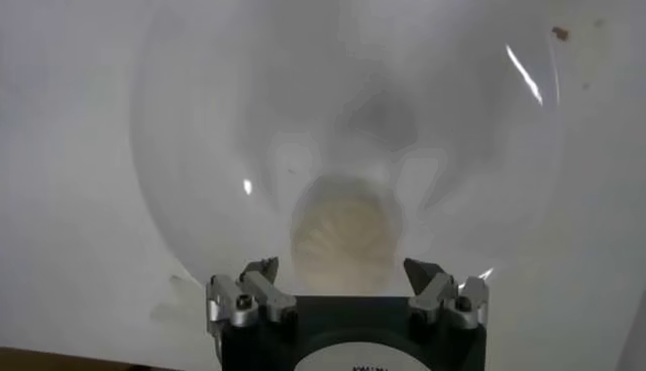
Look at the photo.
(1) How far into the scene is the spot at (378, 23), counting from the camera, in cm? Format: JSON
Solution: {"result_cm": 24}
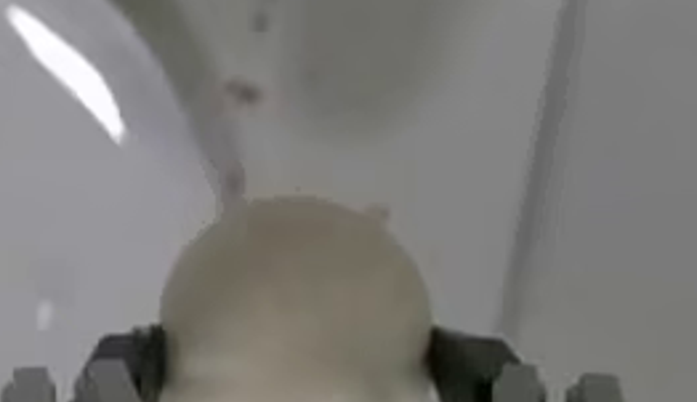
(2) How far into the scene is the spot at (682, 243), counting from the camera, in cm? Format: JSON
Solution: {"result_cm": 46}
